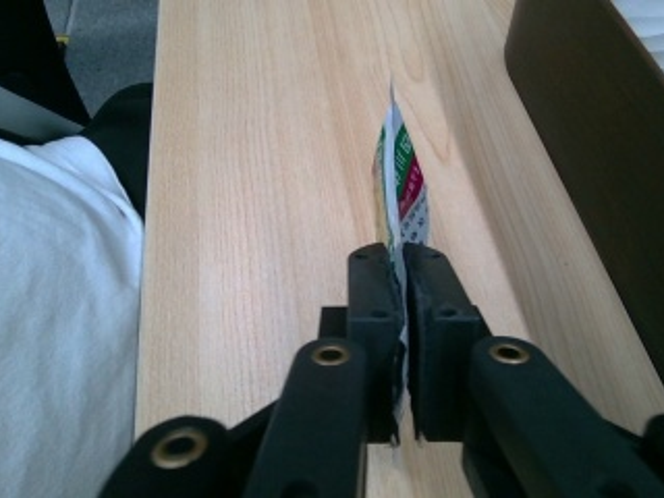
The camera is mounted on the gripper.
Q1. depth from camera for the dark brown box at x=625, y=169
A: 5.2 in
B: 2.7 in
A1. A

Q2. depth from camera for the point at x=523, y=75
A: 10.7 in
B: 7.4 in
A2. B

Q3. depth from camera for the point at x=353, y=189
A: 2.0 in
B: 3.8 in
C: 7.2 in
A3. C

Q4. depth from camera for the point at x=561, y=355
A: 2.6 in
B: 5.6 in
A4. B

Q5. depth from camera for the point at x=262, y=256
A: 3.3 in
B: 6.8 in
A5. B

